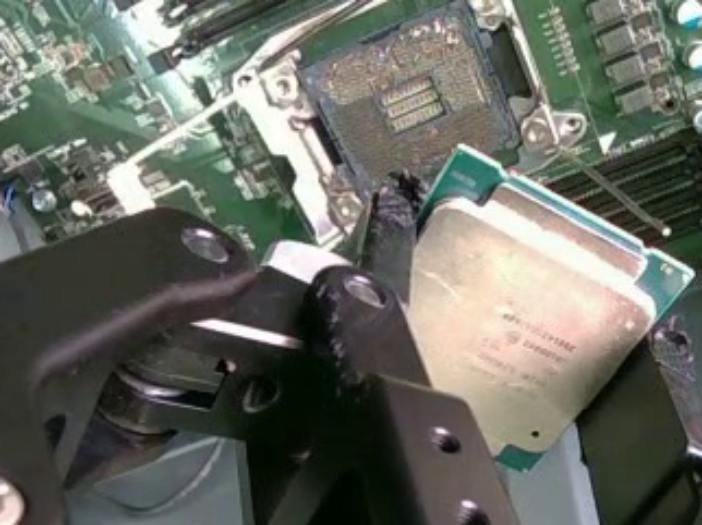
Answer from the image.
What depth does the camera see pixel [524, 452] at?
15.2 cm
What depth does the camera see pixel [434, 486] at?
8.0 cm
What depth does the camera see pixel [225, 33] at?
28.9 cm
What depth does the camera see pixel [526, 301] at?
13.7 cm
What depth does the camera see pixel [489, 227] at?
13.5 cm
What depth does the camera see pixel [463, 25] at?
27.9 cm
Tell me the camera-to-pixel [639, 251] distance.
13.9 cm
